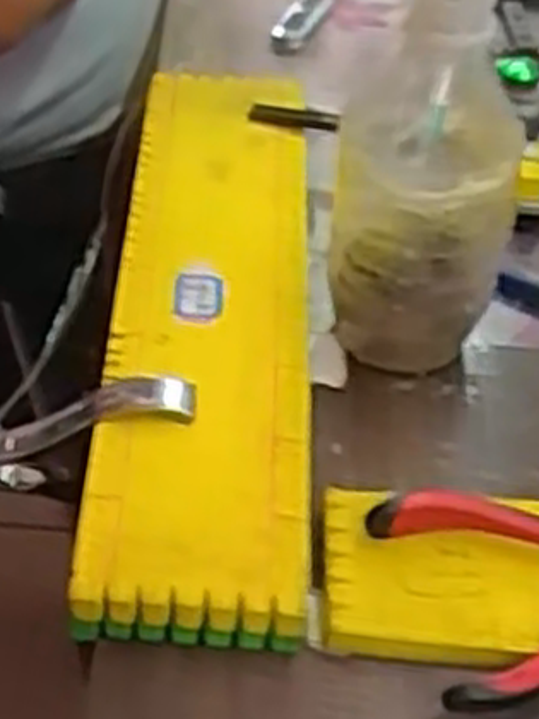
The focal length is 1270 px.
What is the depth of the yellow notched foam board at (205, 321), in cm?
56.1
